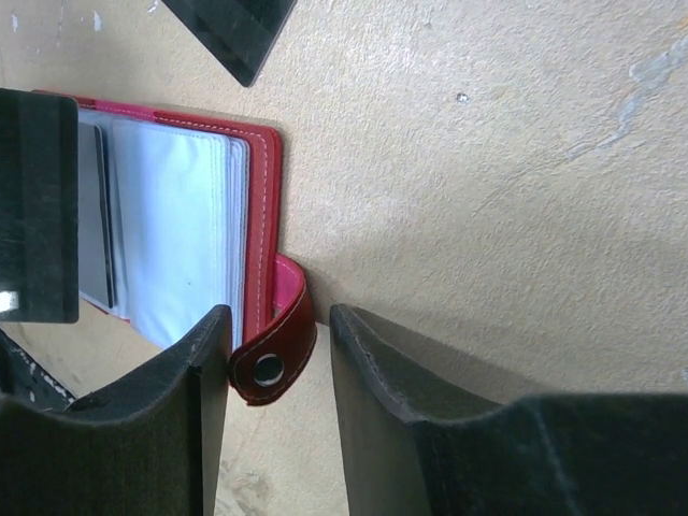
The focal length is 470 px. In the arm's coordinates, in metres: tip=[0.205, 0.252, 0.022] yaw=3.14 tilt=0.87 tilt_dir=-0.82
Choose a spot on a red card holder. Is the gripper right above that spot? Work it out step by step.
Red card holder: pixel (268, 360)
Where the gripper would land: (280, 313)
Error right in the picture ≈ 0.006 m (measured in the arm's xy plane; from this camera angle, the point appears left of the landing spot)
Error up in the picture ≈ -0.008 m
Picture right, in the arm's axes = (cos(yaw), sin(yaw)) = (cos(3.14), sin(3.14)) = (-1.000, 0.002)
Picture up, in the arm's axes = (-sin(yaw), cos(yaw)) = (-0.002, -1.000)
Move = error right × picture right + error up × picture up = 0.006 × (-1.000, 0.002) + (-0.008) × (-0.002, -1.000) = (-0.006, 0.008) m
Goal = tip + move = (0.205, 0.252) + (-0.006, 0.008) = (0.199, 0.260) m
Distance to move = √((-0.006)² + 0.008²) = 0.010 m
Lined up (within 0.02 m)? 0.010 < 0.02, so yes
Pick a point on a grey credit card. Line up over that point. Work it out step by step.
Grey credit card: pixel (94, 231)
Where the gripper would land: (280, 313)
Error right in the picture ≈ -0.112 m
Error up in the picture ≈ 0.011 m
Picture right, in the arm's axes = (cos(yaw), sin(yaw)) = (cos(3.14), sin(3.14)) = (-1.000, 0.002)
Picture up, in the arm's axes = (-sin(yaw), cos(yaw)) = (-0.002, -1.000)
Move = error right × picture right + error up × picture up = -0.112 × (-1.000, 0.002) + 0.011 × (-0.002, -1.000) = (0.112, -0.011) m
Goal = tip + move = (0.205, 0.252) + (0.112, -0.011) = (0.317, 0.241) m
Distance to move = √(0.112² + (-0.011)²) = 0.113 m
Lined up before moving (within 0.02 m)? 0.113 ≥ 0.02, so no
